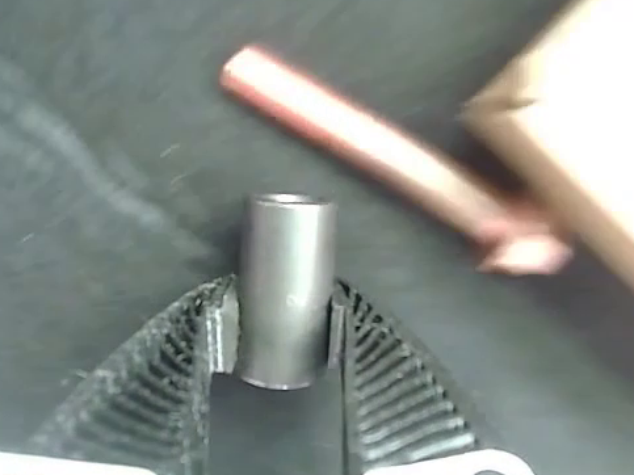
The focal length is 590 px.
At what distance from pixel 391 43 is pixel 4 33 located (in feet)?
0.284

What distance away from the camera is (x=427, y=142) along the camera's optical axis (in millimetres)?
136

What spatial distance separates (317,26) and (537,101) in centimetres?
5.5

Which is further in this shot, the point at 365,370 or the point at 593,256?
the point at 593,256

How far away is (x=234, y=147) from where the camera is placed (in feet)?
0.445

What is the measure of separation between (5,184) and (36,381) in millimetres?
48

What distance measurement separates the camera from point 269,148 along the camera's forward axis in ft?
0.446

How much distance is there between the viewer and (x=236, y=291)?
0.122m

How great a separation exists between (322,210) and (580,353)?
0.079 metres

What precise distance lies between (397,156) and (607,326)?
6.7 cm

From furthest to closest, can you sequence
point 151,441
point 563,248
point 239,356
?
point 563,248, point 239,356, point 151,441

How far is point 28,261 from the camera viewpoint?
14.0 centimetres

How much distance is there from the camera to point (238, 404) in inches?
5.82

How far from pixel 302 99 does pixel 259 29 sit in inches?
0.76

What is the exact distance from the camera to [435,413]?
91mm

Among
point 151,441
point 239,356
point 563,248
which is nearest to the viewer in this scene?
point 151,441

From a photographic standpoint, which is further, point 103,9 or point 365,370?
point 103,9

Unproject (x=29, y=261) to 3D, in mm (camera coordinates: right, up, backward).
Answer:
(-68, -6, -140)

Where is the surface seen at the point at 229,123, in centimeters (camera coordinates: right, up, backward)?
(-2.0, 2.6, -13.5)

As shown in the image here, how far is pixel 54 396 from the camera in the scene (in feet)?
0.481

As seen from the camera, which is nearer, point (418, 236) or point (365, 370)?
point (365, 370)

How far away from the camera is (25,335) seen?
143mm

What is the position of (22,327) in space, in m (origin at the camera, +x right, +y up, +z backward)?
(-0.071, -0.022, -0.143)
